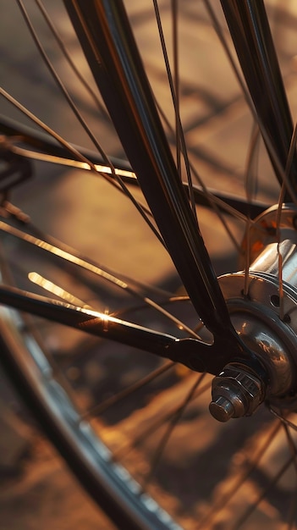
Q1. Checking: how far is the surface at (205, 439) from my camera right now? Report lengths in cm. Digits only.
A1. 72.3

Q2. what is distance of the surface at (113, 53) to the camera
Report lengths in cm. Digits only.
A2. 43.8

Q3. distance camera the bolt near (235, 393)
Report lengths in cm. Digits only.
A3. 48.7

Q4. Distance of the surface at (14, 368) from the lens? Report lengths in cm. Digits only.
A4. 72.6

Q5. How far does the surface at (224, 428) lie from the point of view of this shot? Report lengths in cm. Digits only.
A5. 72.8

